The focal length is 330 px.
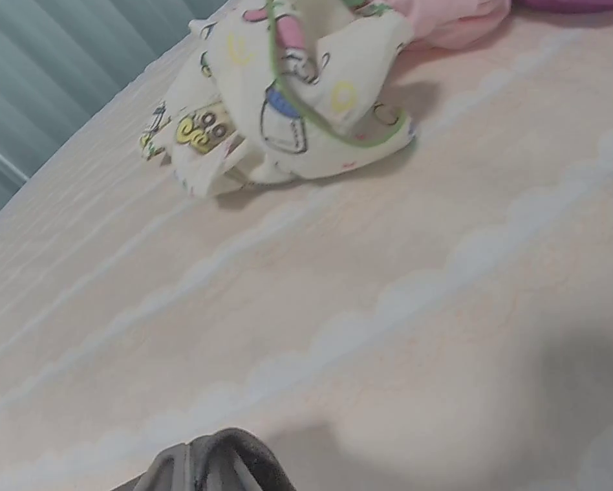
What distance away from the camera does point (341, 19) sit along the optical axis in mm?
160

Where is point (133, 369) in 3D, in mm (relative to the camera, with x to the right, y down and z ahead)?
(-88, 65, 152)

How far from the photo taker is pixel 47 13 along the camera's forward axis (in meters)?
0.884

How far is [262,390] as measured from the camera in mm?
121

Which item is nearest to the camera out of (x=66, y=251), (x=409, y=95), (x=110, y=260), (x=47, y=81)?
(x=409, y=95)

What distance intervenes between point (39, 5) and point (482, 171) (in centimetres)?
153.5

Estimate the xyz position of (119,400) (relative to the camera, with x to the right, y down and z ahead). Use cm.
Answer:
(-9.1, 8.0, 14.1)

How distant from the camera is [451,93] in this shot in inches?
7.34

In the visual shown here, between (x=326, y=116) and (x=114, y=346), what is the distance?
0.547 ft

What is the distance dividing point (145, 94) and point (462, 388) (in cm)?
71.0

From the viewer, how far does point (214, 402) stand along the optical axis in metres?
0.124

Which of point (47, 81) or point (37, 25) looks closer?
point (37, 25)

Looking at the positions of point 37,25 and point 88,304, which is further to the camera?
point 37,25

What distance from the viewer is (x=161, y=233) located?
222 mm

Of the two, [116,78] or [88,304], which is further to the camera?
[116,78]

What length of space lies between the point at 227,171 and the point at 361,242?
0.081 metres

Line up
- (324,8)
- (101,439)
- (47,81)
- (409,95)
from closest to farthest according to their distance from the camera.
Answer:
(101,439) → (324,8) → (409,95) → (47,81)

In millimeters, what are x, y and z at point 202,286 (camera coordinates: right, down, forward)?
(-54, 22, 170)

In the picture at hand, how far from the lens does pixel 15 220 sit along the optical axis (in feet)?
1.953

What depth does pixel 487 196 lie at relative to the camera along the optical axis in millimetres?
137

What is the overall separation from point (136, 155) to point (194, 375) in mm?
333

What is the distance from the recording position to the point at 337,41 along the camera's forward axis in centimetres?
14.5

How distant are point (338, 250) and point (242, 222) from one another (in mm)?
65
